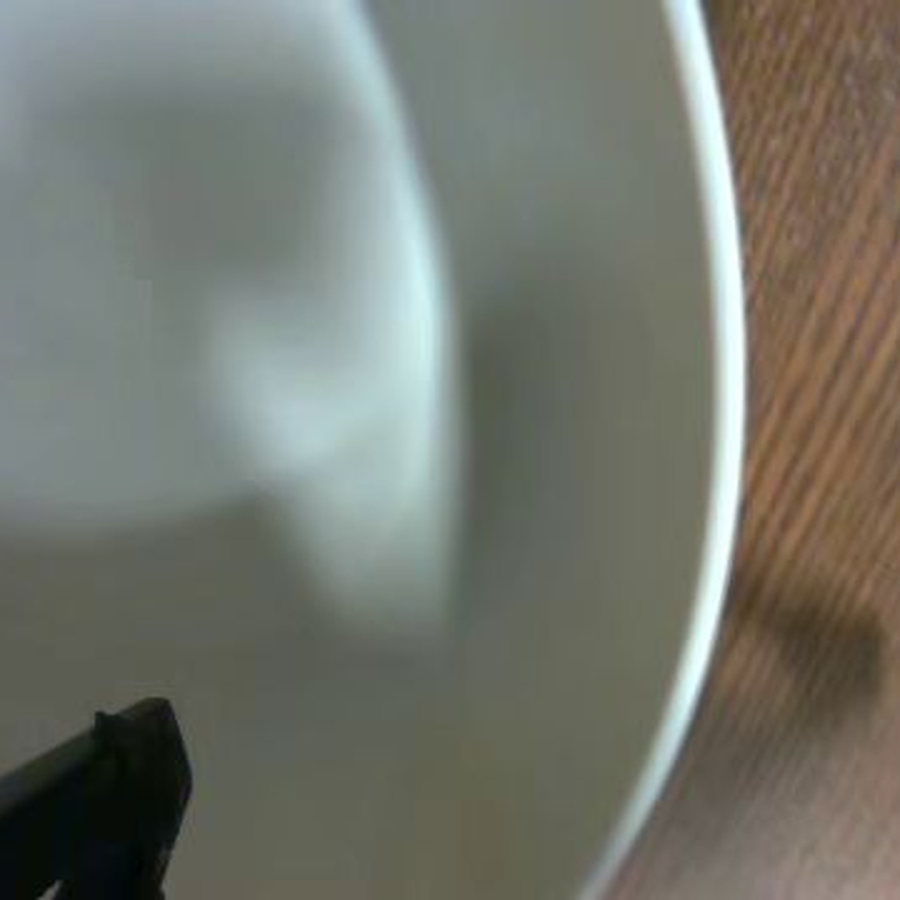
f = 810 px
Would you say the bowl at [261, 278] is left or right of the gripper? Left
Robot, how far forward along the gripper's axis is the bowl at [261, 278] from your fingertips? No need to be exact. Approximately 5 cm
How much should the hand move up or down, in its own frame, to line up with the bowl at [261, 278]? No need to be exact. Up 4 cm
